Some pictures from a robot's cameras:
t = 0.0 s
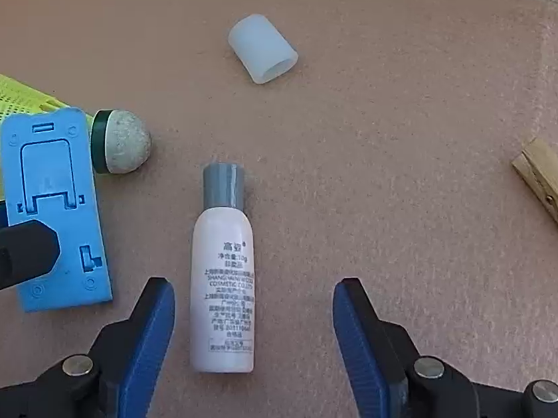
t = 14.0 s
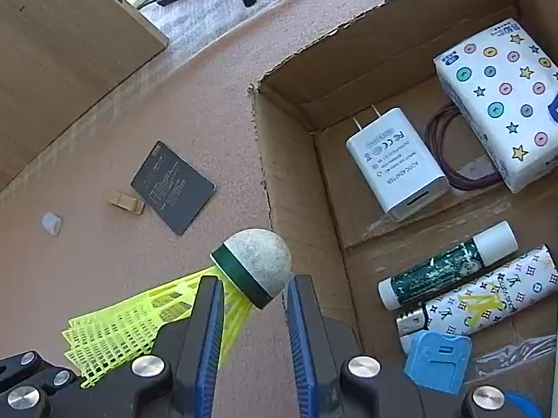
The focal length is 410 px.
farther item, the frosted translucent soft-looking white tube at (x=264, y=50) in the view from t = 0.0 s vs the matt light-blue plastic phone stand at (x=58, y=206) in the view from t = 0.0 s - the frosted translucent soft-looking white tube
